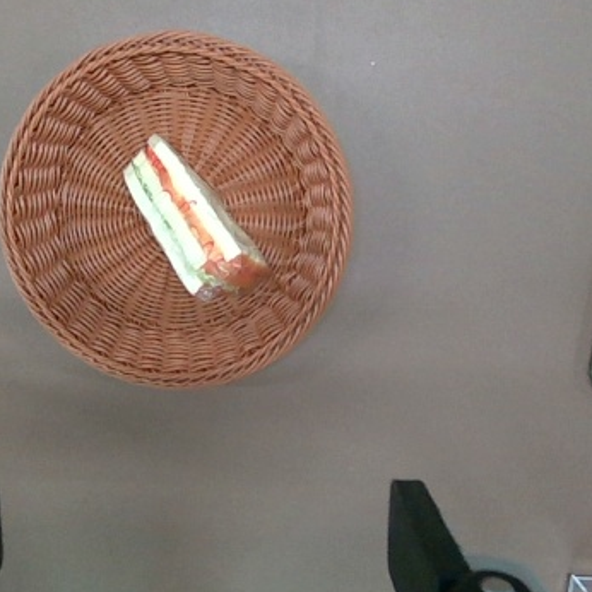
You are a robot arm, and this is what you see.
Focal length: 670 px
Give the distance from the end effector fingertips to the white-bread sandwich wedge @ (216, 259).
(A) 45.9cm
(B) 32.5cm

B

